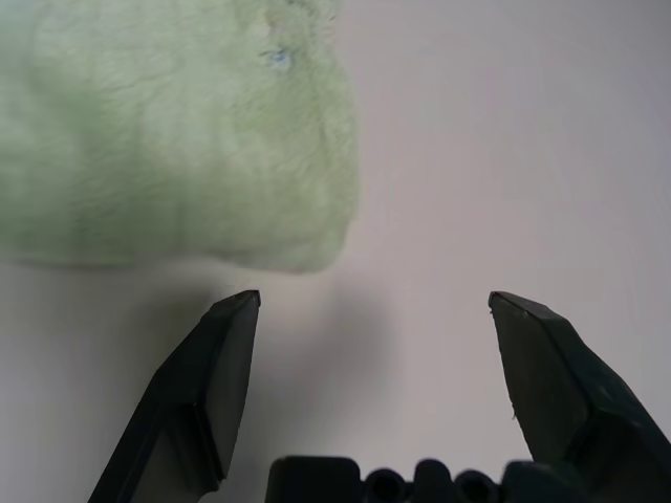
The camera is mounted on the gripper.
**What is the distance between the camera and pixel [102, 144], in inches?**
6.0in.

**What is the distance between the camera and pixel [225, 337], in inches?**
3.7in.

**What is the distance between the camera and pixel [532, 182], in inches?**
11.8in.

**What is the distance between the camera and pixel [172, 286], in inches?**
5.9in.

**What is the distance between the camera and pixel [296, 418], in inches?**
6.2in.

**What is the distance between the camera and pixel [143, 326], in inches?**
5.6in.

